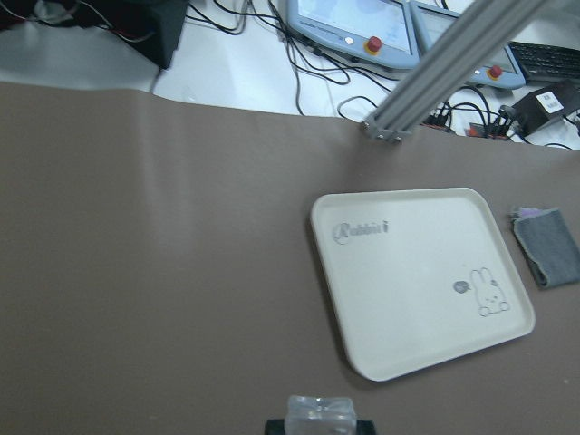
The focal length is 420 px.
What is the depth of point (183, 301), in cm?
40.0
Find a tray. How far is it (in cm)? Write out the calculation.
Location: (428, 290)
Edge pixels: (394, 191), (449, 359)
Size in the image = √((449 - 394)² + (359 - 191)²) = 177 px
True size ≈ 22.0 cm
Depth = focal length · true size / size in the image = 420 · 22.0 / 177 = 52.2 cm
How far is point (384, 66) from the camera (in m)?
0.872
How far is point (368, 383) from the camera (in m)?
0.442
